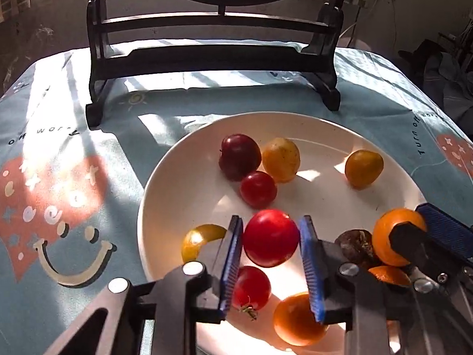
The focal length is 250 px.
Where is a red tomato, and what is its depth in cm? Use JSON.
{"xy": [270, 243], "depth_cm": 11.5}
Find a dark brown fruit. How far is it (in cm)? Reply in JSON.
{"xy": [354, 246], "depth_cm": 17.2}
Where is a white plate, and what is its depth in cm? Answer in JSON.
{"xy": [172, 177], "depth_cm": 19.6}
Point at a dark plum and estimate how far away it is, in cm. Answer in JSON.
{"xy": [239, 156], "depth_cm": 21.4}
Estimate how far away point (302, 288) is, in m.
0.167
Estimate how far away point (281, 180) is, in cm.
23.3
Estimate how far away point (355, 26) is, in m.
0.964
